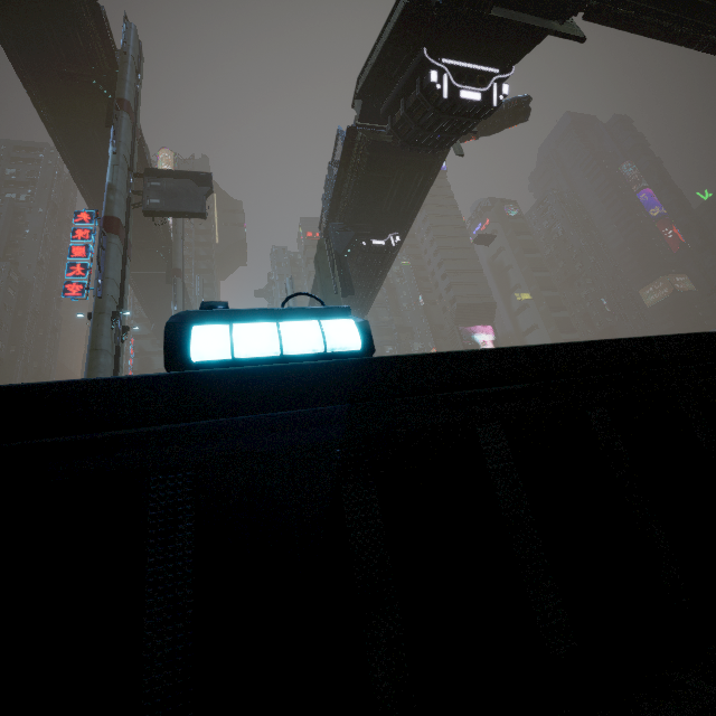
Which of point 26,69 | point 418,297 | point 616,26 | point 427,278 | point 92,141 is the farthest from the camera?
point 427,278

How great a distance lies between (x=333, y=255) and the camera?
65.1 feet

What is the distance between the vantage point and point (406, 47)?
12.6 metres

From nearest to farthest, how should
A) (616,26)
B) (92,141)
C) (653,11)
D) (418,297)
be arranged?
(653,11) → (616,26) → (92,141) → (418,297)

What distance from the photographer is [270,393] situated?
218cm

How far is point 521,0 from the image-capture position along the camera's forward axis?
427 inches

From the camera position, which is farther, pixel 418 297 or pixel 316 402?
pixel 418 297

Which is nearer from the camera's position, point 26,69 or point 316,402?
point 316,402

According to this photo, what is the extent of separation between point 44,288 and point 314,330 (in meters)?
82.7

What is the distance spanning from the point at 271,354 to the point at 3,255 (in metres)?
81.3

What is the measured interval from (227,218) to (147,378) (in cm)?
8121

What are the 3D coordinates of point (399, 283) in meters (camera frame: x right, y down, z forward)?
(8.63, -15.30, 73.62)

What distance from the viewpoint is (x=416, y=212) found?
23.4m

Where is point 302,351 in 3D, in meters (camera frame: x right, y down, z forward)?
(-0.36, -0.04, 2.30)

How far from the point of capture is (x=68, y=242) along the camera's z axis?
70.9 m

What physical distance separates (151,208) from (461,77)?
1673 cm

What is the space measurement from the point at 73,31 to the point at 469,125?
23.9 meters

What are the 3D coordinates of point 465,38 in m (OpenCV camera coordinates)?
(3.68, -10.89, 12.20)

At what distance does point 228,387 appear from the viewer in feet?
7.00

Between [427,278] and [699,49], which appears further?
[427,278]

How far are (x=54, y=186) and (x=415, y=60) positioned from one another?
266ft

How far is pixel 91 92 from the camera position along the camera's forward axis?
23547 mm

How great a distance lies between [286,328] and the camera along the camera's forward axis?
237 cm
